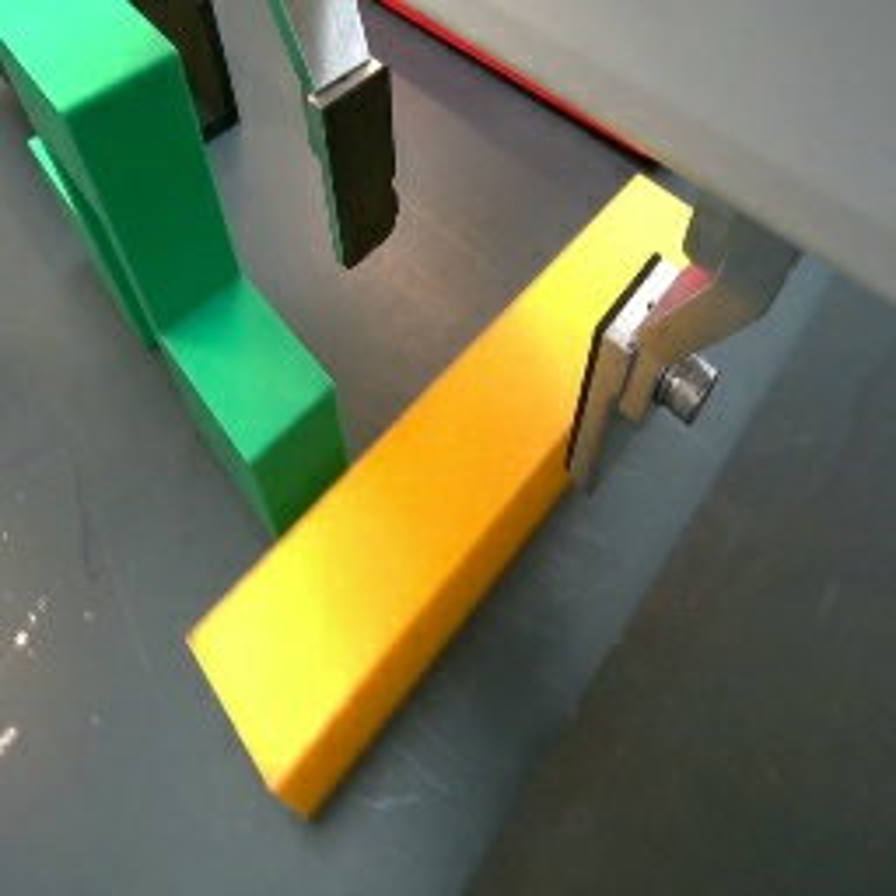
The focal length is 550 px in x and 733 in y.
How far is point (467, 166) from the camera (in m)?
0.276
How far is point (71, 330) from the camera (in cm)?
23.1
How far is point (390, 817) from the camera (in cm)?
15.0
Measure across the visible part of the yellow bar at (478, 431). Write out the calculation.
Physical span ≈ 19.5 cm
Opposite edges: (242, 737), (662, 194)
Span in the image = √((662 − 242)² + (737 − 194)²) = 686 px
